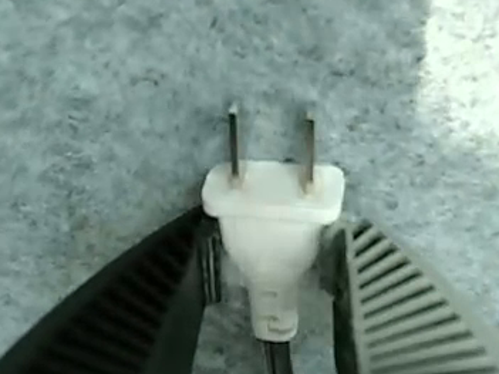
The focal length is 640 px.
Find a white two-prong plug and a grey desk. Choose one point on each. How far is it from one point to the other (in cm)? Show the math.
White two-prong plug: pixel (273, 204), depth ≈ 11.2 cm
Grey desk: pixel (16, 6), depth ≈ 10.4 cm
Offset in the image plane ≈ 5.3 cm
Depth offset = 11.2 − 10.4 = 0.8 cm
Total distance = √(offset in the image plane² + depth offset²) = √(5.3² + 0.8²) = 5.4 cm
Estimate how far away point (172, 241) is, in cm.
11.6
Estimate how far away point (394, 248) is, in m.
0.112
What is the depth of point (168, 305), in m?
0.101
